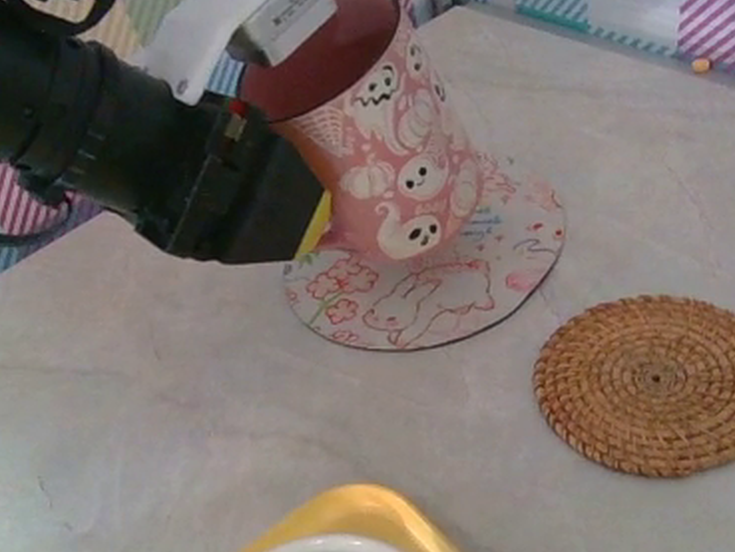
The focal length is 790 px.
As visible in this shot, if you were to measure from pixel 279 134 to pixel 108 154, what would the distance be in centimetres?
8.5

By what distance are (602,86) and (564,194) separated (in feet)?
0.401

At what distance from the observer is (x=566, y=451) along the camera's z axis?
356mm

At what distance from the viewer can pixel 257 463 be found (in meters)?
0.391

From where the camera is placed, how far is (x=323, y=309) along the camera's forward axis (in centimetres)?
46.3

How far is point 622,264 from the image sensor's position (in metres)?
0.437

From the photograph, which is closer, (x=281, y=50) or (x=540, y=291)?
(x=281, y=50)

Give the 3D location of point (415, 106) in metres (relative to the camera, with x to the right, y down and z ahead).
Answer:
(0.021, -0.076, 0.369)

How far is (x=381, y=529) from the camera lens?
1.114 ft

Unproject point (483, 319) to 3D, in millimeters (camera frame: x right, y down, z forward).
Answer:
(62, 24, 427)

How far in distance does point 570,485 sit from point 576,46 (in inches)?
15.39

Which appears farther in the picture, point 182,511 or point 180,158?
point 182,511

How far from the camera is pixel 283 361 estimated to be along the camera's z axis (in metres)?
0.442

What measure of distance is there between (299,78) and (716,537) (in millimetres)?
270

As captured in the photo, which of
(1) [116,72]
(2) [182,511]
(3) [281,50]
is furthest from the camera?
(2) [182,511]

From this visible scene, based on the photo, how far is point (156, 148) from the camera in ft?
1.008

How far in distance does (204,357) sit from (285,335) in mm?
51

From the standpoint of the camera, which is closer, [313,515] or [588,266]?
[313,515]

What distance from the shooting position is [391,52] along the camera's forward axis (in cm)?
35.1

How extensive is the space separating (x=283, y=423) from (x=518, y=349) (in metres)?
0.128

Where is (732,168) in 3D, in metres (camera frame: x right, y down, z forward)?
(0.210, -0.061, 0.475)

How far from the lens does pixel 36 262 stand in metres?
0.587

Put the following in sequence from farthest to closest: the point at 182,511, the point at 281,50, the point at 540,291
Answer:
1. the point at 540,291
2. the point at 182,511
3. the point at 281,50
